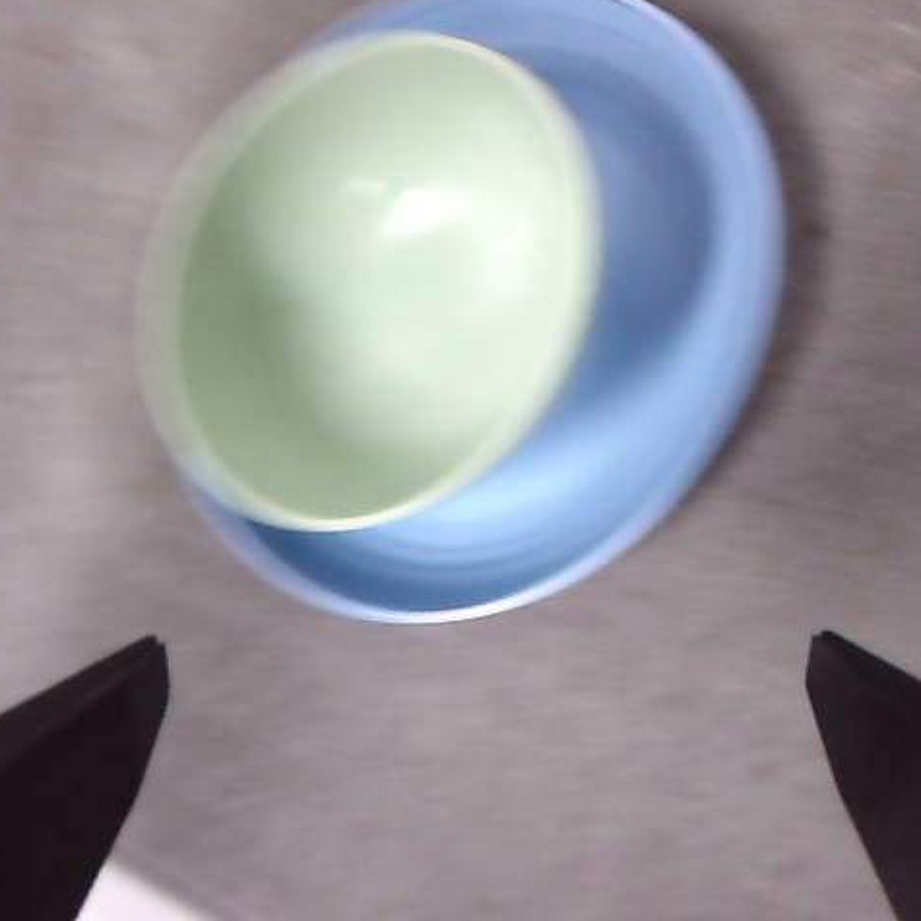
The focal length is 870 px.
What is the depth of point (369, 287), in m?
0.284
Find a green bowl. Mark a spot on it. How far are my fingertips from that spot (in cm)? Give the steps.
Where the fingertips would meet: at (493, 663), depth ≈ 12.3 cm
Green bowl: at (375, 256), depth ≈ 28.2 cm
Ahead = object depth - fingertip depth = 28.2 - 12.3 = 15.9 cm
Right of the fingertips ≈ -3.7 cm
Down from the fingertips ≈ -9.3 cm
Total distance = sqrt(ahead^2 + right^2 + down^2) = sqrt(15.9^2 + (-3.7)^2 + (-9.3)^2) = 18.8 cm
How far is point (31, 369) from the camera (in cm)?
36.0
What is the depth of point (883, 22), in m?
0.246
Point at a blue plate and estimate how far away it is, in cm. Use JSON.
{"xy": [646, 412], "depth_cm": 25.6}
